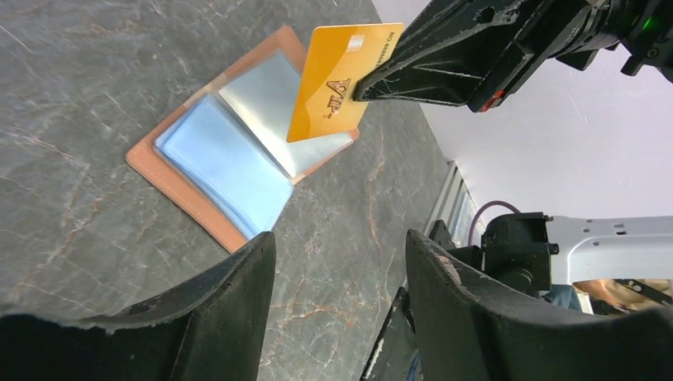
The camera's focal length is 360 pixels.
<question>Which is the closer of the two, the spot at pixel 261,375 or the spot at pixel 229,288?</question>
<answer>spot at pixel 229,288</answer>
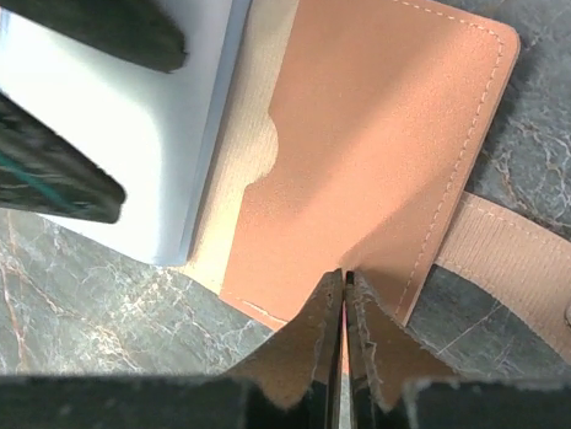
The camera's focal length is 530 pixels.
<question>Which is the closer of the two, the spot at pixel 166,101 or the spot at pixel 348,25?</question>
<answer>spot at pixel 348,25</answer>
